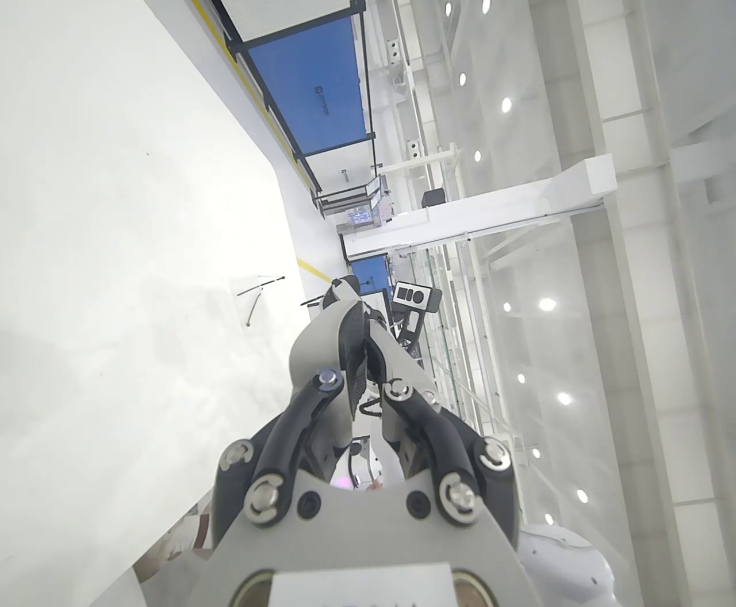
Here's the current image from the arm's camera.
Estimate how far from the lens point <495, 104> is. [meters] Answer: Approx. 3.02 m
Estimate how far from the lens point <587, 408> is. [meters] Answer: Approx. 2.77 m
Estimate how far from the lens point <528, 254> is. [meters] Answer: Approx. 3.16 m
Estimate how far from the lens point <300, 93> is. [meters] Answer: Approx. 2.00 m
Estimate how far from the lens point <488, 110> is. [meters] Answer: Approx. 3.15 m
